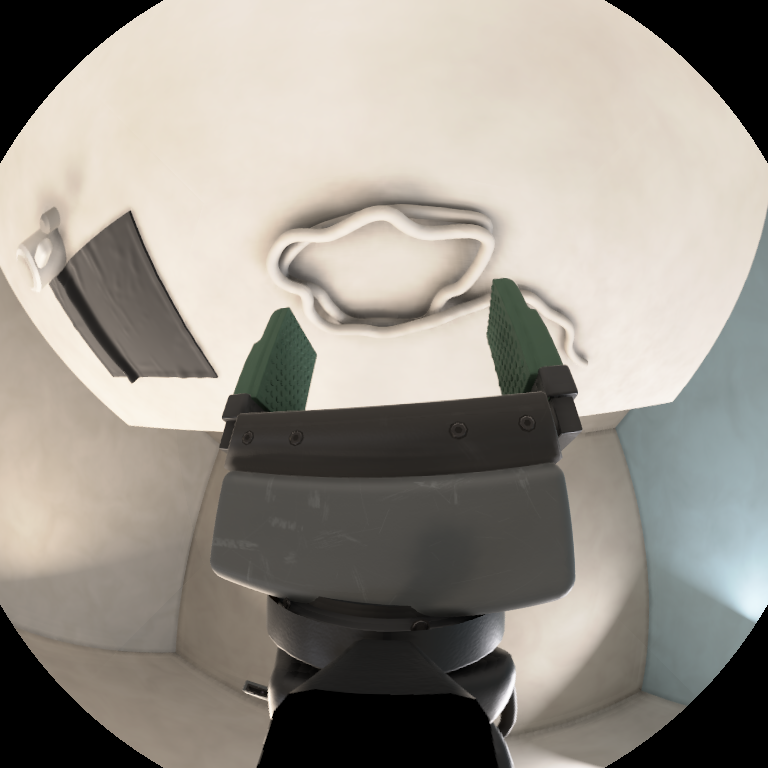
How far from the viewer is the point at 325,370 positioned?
0.41 m

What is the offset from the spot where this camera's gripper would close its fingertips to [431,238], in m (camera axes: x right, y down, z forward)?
(0.039, -0.100, 0.087)

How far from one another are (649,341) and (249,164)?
60.7cm

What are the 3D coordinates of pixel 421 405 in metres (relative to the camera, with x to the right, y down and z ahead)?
(0.010, 0.006, 0.068)

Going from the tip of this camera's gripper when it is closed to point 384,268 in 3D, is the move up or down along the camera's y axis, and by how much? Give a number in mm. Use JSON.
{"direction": "up", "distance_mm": 93}

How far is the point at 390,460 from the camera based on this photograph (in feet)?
0.20

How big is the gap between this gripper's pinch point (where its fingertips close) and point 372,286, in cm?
18.2

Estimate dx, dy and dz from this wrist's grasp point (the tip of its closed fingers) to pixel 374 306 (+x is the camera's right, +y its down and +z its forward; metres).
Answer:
(-0.016, -0.061, 0.184)

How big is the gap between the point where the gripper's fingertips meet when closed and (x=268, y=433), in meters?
0.08

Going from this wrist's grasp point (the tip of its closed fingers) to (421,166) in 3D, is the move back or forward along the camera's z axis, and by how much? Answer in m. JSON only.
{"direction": "forward", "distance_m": 0.055}

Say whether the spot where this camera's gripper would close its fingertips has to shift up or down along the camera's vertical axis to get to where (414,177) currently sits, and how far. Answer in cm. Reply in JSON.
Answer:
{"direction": "up", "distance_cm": 15.6}

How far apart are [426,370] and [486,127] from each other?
323 millimetres

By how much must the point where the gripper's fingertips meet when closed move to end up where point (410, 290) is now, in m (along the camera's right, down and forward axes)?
(0.026, -0.075, 0.163)

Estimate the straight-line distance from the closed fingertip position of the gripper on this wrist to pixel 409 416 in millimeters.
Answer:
72

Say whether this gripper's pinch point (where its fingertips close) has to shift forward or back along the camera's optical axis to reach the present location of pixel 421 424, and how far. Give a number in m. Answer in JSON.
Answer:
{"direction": "back", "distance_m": 0.062}

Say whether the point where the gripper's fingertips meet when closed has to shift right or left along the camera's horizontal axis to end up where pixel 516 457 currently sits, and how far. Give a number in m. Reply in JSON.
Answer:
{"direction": "right", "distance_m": 0.027}

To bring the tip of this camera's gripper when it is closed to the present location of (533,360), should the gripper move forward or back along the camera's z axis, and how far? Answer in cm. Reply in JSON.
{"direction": "back", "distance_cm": 5.1}

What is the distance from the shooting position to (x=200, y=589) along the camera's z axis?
1593 mm

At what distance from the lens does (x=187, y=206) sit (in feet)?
0.65

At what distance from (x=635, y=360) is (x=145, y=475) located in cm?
302.1
